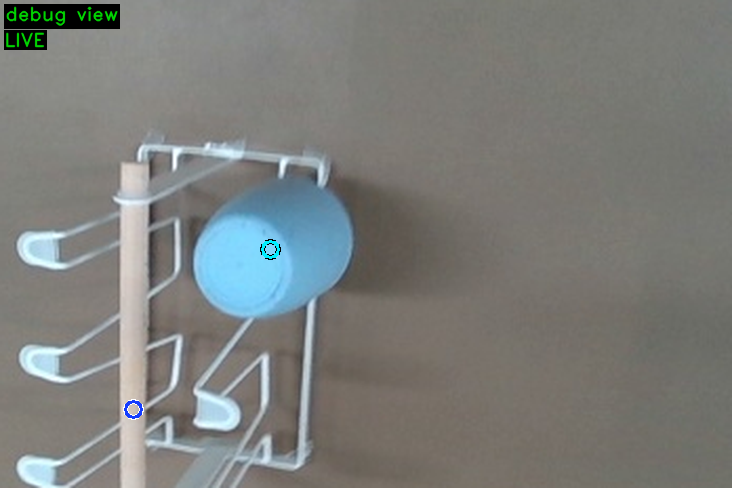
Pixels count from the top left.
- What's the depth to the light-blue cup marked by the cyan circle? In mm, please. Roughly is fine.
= 406
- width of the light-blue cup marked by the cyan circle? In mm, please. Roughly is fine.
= 71
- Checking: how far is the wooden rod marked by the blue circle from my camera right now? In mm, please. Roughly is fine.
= 436
